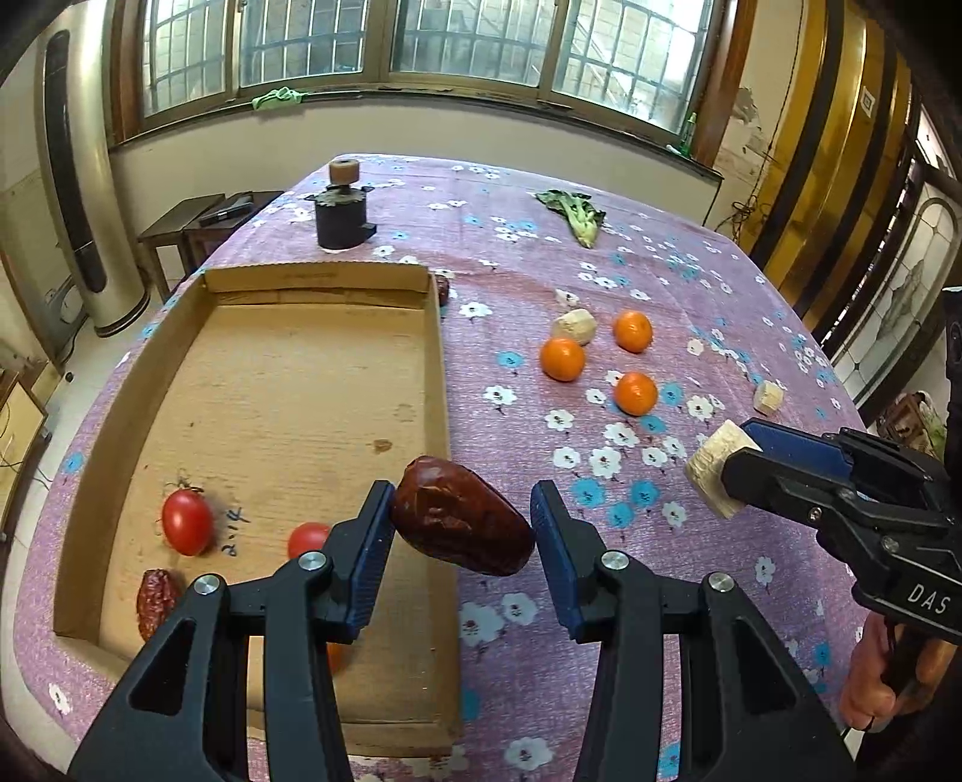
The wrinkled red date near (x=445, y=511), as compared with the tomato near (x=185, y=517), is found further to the right in the image.
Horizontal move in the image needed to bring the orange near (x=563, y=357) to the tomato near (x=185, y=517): left.
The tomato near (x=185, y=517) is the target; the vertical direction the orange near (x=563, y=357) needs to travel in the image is down.
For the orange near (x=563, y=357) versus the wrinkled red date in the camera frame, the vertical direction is up.
